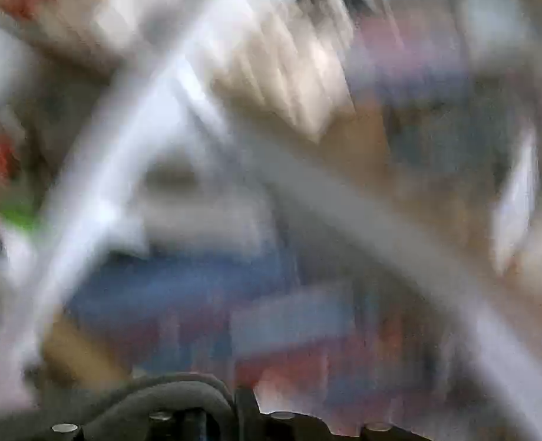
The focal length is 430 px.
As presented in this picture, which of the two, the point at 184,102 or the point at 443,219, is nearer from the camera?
the point at 443,219

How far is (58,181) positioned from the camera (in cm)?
57.9

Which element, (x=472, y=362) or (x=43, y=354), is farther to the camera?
(x=43, y=354)

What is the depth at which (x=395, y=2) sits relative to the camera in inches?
16.11

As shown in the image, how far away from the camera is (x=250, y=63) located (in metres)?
0.38

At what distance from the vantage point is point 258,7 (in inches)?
15.12

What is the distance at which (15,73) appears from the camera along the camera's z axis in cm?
63.4

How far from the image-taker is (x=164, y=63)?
0.37 meters

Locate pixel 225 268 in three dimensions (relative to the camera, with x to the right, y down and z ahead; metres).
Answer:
(-0.044, 0.047, 0.429)

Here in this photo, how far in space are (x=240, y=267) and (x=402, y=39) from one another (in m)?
0.29

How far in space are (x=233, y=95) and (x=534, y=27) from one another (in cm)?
31.2

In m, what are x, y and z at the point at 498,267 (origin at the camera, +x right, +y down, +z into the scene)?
(0.186, 0.031, 0.323)

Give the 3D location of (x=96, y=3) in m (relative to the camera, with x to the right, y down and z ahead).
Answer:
(-0.173, -0.237, 0.400)

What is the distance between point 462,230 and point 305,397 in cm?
20.6

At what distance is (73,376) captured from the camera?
364mm

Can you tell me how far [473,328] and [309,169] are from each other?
0.783 ft

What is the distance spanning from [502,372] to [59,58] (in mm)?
802

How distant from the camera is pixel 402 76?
420mm

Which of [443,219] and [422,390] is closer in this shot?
[443,219]

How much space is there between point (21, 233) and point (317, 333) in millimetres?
341

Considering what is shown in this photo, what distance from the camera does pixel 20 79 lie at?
0.65m
